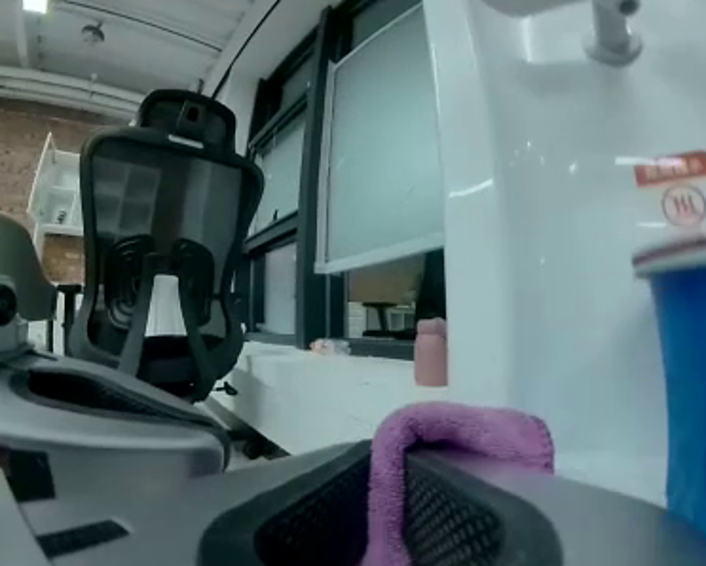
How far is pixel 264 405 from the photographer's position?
3.154 ft

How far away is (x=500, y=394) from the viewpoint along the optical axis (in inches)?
3.61

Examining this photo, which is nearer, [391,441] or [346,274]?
[391,441]

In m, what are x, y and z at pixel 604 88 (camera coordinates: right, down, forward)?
(0.112, -0.093, 0.088)

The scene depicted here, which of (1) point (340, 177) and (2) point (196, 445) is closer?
(2) point (196, 445)

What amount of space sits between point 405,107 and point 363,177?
0.333 meters

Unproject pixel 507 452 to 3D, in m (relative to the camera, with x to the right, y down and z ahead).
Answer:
(0.056, 0.063, 0.087)

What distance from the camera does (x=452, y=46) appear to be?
0.119m

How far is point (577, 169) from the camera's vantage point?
9.9cm

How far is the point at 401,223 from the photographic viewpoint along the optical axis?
3.326ft

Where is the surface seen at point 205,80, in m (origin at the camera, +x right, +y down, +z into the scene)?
(-1.480, -1.963, 2.402)

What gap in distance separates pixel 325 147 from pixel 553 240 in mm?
1469

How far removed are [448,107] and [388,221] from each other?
95.9cm

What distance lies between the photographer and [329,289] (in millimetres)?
1329

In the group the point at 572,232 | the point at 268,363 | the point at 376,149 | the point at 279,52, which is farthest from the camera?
the point at 279,52

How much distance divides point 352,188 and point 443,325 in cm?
87.6

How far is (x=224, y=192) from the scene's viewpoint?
0.812m

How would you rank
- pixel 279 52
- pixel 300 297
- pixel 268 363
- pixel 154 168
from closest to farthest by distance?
pixel 154 168 → pixel 268 363 → pixel 300 297 → pixel 279 52

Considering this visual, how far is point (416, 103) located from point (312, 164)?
1.883 ft

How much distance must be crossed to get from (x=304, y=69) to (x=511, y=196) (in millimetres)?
2433

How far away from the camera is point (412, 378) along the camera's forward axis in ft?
1.937

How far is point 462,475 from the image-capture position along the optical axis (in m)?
0.068

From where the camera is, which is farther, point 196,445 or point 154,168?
point 154,168
